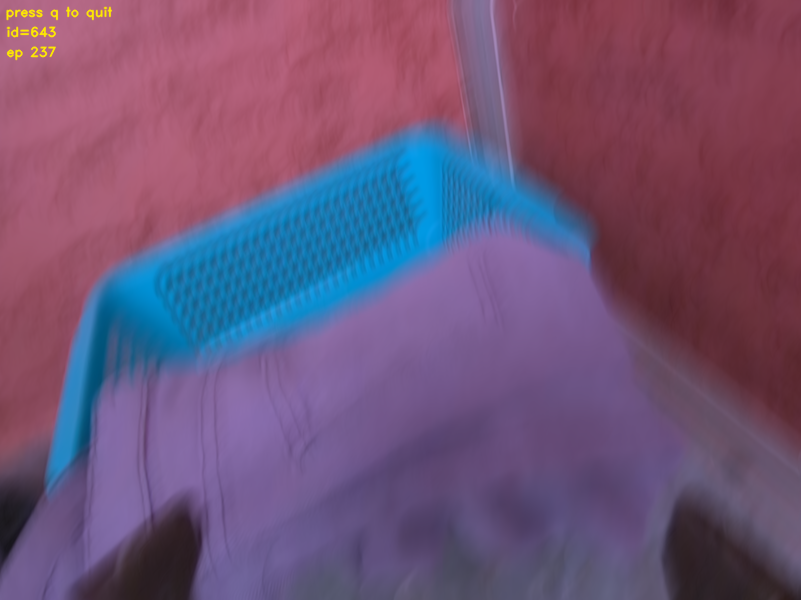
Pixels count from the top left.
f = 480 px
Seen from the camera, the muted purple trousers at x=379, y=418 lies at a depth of 195 mm.
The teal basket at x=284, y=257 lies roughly 409 mm from the fingertips.
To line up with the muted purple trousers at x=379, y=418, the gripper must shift left.
